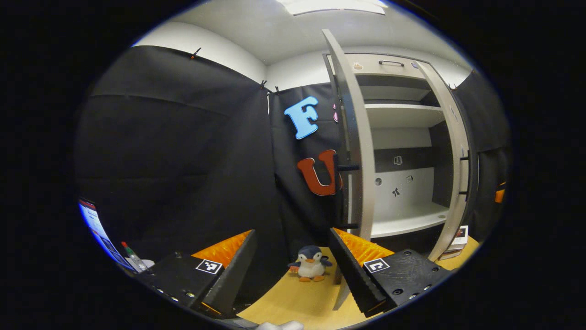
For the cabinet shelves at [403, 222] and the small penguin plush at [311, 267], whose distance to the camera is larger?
small penguin plush
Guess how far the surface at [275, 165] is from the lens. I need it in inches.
47.5
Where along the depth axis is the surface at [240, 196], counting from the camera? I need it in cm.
87.6
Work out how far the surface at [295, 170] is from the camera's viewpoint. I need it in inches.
47.4
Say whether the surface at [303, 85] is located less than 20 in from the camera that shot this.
Nope
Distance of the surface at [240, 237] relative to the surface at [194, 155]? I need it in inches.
26.8
